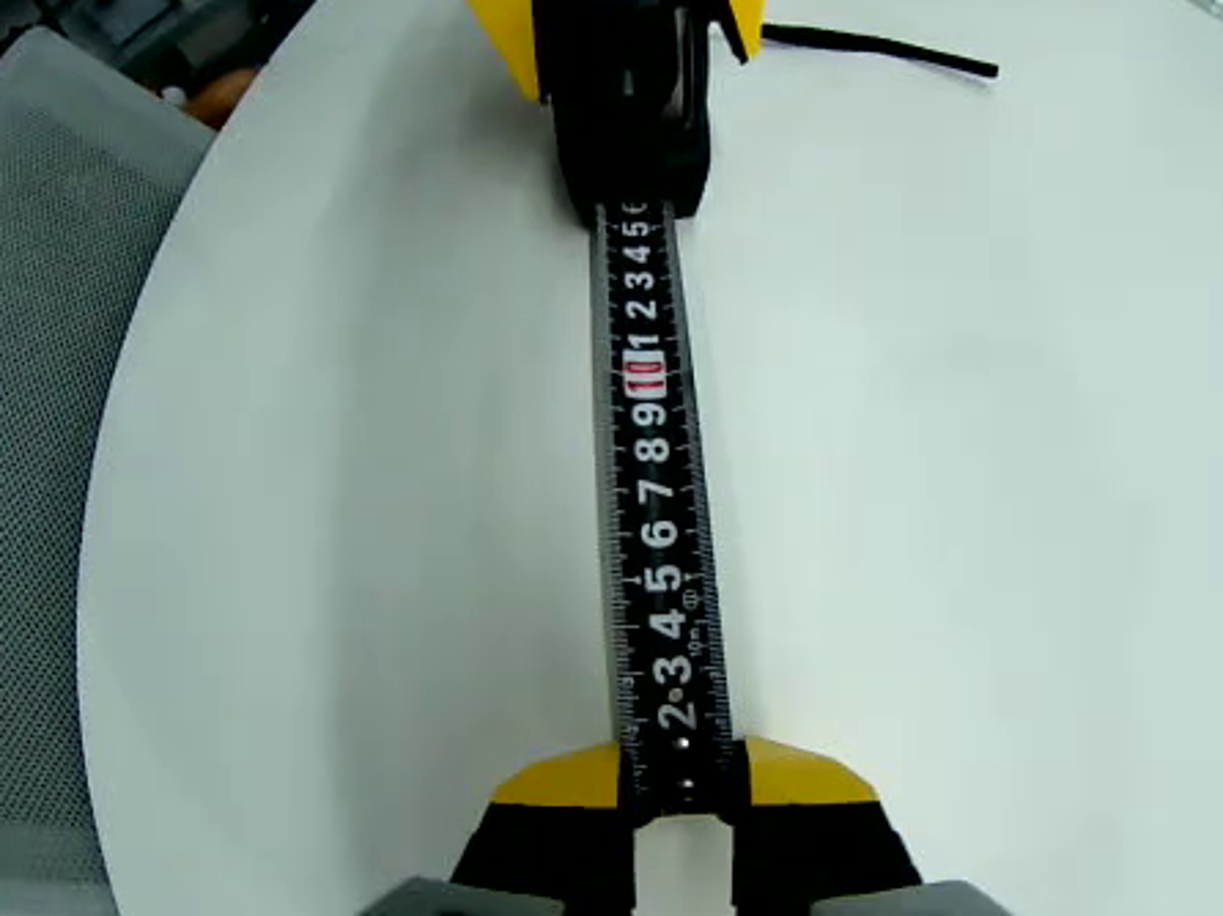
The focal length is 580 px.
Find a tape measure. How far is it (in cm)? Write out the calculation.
Location: (662, 593)
Endpoints: (602, 513), (705, 503)
Size in pixels = √((705 - 602)² + (513 - 503)²) = 103 px
Real size ≈ 2.3 cm
Depth = focal length · real size / size in pixels = 580 · 2.3 / 103 = 13.0 cm
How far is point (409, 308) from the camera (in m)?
0.16
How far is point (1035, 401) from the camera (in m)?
0.15
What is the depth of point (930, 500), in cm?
14.0
